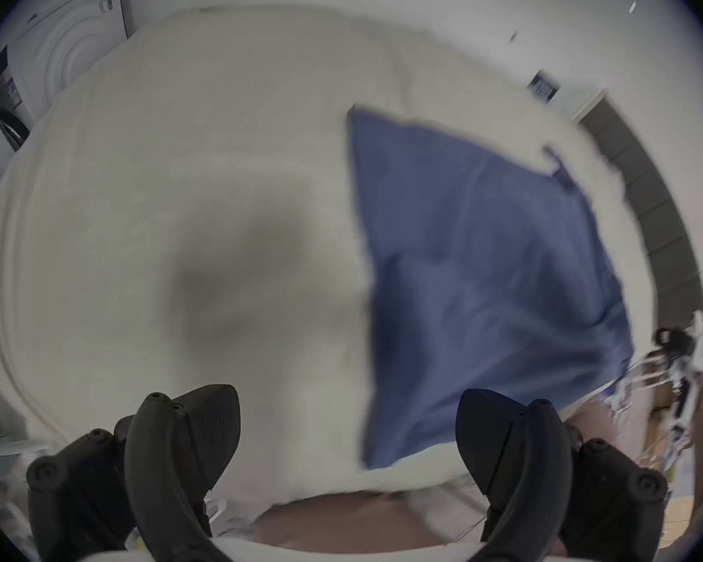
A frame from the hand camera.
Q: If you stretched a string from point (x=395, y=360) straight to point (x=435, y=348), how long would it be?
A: roughly 3.5cm
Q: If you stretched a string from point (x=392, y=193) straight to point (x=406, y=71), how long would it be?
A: roughly 31.5cm
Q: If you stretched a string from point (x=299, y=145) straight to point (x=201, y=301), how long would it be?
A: roughly 17.0cm
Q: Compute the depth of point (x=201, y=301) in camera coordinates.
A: roughly 15.5cm
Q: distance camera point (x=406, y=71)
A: roughly 32.4cm
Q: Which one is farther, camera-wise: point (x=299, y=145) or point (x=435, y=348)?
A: point (x=299, y=145)
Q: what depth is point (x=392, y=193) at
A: roughly 22.2cm
